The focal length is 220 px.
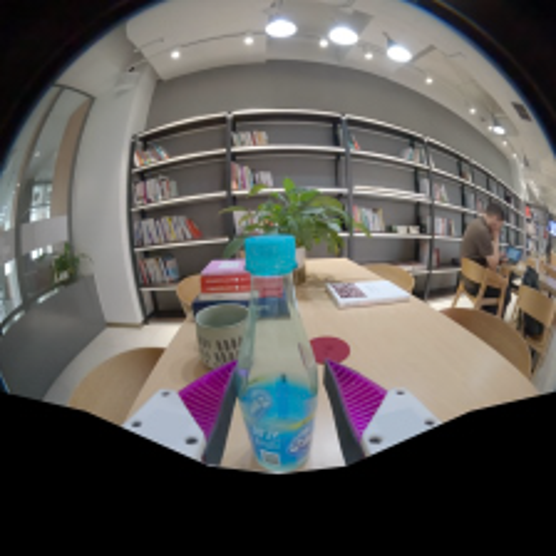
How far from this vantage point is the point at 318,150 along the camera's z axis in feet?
5.728

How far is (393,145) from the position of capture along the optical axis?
1968 millimetres

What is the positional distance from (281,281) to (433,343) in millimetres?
422

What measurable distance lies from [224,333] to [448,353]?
42.3 centimetres

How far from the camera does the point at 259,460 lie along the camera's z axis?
159mm

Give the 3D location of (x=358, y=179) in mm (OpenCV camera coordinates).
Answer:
(870, -1061, 2085)

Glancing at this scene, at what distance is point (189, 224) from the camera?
1949 mm

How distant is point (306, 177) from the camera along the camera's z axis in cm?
206.5

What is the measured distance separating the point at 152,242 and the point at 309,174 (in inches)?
69.42

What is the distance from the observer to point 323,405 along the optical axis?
258 millimetres

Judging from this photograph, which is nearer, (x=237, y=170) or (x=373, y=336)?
(x=373, y=336)

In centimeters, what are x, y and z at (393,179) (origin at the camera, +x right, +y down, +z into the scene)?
(134.3, -114.1, 209.8)

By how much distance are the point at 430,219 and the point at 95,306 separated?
3945 mm

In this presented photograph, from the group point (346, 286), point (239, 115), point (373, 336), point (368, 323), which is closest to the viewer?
point (373, 336)

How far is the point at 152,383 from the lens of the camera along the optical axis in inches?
11.38

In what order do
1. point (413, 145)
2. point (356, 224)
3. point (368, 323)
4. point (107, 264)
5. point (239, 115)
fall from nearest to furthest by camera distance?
1. point (368, 323)
2. point (356, 224)
3. point (239, 115)
4. point (107, 264)
5. point (413, 145)

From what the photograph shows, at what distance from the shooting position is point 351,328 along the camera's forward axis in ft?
1.510

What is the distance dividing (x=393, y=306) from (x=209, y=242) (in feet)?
5.571

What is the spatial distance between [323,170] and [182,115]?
1758mm

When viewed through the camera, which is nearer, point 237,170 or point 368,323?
point 368,323

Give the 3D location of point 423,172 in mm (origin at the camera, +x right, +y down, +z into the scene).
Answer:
(1828, -1327, 2037)

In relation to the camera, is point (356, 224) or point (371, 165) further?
point (371, 165)

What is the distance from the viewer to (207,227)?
7.045 ft
